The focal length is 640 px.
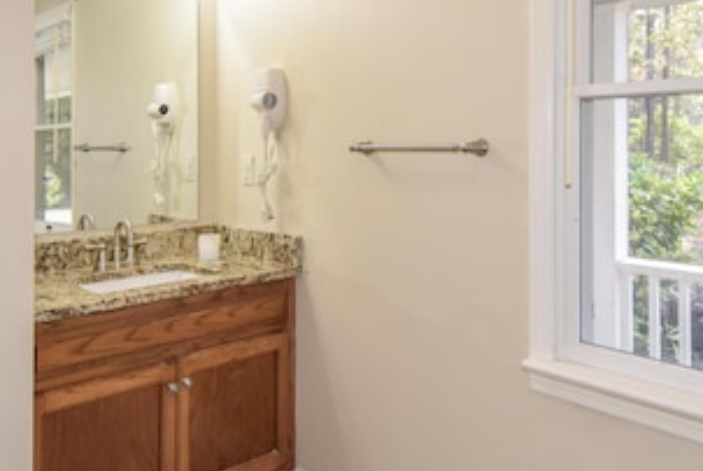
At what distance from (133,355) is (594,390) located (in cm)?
135

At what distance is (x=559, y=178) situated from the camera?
167 cm

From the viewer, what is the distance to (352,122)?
2.21 meters

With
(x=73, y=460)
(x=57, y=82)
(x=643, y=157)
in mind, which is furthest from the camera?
(x=57, y=82)

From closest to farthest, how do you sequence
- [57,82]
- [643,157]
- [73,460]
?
[643,157] < [73,460] < [57,82]

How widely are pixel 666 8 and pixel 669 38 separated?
0.08 metres

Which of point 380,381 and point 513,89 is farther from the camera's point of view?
point 380,381

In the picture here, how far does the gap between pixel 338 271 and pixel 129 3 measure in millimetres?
1347

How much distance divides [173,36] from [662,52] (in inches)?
74.3

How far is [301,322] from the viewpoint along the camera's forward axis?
8.20 ft

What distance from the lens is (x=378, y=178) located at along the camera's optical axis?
214cm

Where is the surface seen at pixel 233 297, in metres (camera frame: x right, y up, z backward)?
(-0.42, -0.21, -2.30)

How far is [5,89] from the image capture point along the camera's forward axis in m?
1.52

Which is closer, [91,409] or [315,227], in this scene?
[91,409]

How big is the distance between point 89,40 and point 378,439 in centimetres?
180

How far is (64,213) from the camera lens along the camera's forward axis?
2.39 metres

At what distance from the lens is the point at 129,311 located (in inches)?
79.0

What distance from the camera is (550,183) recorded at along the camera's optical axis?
1.68 metres

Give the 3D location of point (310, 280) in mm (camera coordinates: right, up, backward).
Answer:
(-154, -160, -2450)

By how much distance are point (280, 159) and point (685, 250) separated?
1487 millimetres

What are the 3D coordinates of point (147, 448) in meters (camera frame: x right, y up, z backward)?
(-0.65, -0.66, -2.12)

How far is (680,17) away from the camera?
1477mm

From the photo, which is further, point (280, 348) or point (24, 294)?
point (280, 348)
